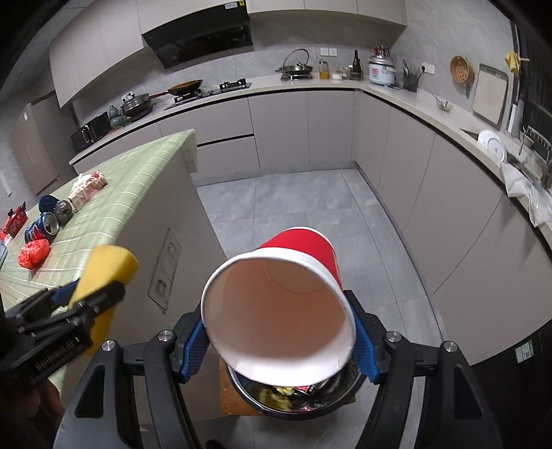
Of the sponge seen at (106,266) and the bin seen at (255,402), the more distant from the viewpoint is the bin.
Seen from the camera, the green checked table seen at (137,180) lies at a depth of 0.33 m.
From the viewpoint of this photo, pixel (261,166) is 1.79 m away.
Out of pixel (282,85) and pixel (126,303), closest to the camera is pixel (126,303).
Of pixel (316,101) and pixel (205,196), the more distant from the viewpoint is pixel (205,196).
